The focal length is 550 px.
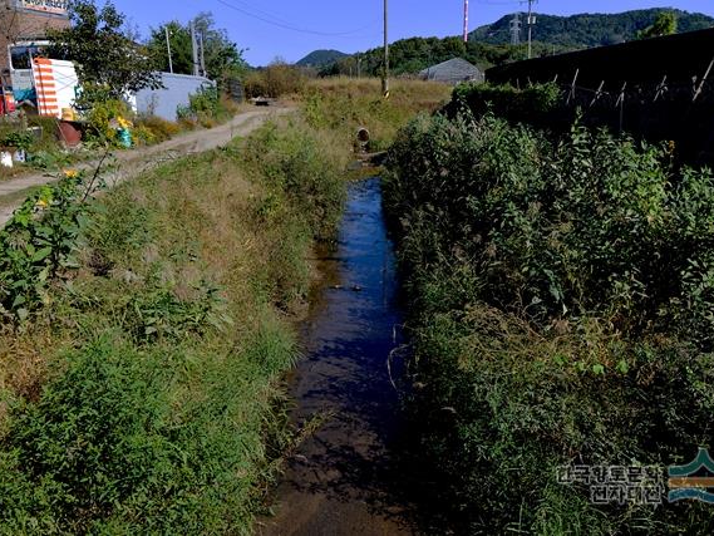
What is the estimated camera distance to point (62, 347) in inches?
186

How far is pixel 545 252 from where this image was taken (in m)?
5.37

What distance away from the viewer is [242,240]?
9047mm

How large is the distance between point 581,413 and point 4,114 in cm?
1785

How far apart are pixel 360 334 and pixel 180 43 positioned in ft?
99.4

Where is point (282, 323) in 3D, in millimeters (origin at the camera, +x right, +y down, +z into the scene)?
(-1059, 791, 7847)

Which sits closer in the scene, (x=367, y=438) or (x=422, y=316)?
(x=367, y=438)

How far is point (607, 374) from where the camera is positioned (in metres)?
4.39

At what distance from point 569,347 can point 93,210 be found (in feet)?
15.0

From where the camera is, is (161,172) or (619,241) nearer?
(619,241)

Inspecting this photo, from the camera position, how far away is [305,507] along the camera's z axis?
4772mm

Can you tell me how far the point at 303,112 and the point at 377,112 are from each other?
707 cm

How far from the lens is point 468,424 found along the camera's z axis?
172 inches

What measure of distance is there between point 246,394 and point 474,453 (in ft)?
7.82

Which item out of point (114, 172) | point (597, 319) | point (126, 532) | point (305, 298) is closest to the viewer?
point (126, 532)

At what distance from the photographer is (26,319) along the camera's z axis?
4.78 metres

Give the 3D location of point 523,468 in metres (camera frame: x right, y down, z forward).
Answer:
(1.16, 1.40, 3.78)

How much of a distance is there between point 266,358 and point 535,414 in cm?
340

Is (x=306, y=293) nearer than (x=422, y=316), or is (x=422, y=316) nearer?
(x=422, y=316)

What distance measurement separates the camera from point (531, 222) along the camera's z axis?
5.82 meters

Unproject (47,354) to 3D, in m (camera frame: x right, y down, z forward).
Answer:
(-2.61, 0.73, 4.65)

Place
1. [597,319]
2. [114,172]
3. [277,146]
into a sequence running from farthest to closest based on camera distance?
[277,146] > [114,172] > [597,319]

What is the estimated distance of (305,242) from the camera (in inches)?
423
